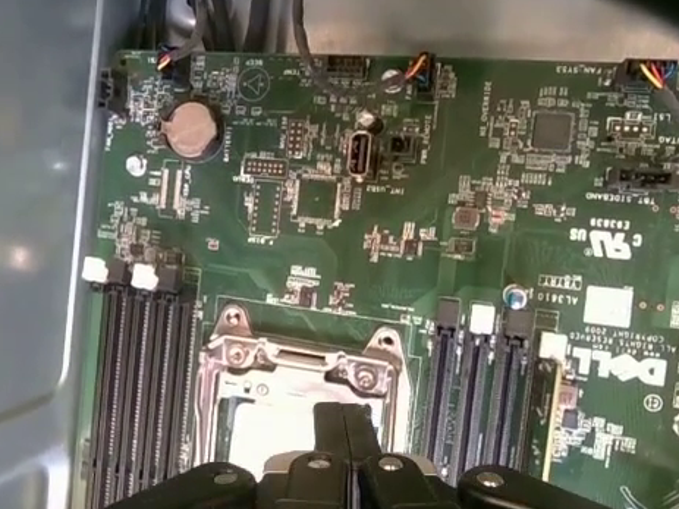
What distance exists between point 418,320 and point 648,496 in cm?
8.7

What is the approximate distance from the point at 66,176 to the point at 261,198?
7.3 cm

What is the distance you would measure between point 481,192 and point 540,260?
2.8 cm

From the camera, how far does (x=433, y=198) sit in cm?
19.3

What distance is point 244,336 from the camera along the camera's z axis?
0.20 meters

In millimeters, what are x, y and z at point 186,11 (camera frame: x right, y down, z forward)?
(-60, -96, 223)

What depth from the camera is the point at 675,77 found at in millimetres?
179

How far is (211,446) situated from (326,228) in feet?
0.29

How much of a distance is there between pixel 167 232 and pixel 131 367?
0.171ft

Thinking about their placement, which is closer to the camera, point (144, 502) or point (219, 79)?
point (144, 502)

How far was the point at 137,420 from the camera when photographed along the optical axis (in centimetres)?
21.5

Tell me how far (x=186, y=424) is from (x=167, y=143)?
104 millimetres

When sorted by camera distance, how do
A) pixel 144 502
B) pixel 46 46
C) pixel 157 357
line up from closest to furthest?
pixel 144 502, pixel 46 46, pixel 157 357

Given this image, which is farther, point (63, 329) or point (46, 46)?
point (63, 329)

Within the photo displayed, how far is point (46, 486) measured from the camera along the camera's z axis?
0.22m

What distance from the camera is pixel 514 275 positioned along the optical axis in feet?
0.62

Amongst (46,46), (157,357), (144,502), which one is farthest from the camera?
(157,357)

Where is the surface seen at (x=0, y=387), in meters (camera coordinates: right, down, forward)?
(-0.113, 0.044, 0.184)

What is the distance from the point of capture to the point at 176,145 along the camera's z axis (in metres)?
0.20

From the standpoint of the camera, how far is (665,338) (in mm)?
182

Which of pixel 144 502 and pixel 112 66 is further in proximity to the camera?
pixel 112 66

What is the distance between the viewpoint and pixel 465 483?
0.365ft

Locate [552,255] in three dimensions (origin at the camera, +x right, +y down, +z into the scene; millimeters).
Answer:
(67, 0, 187)
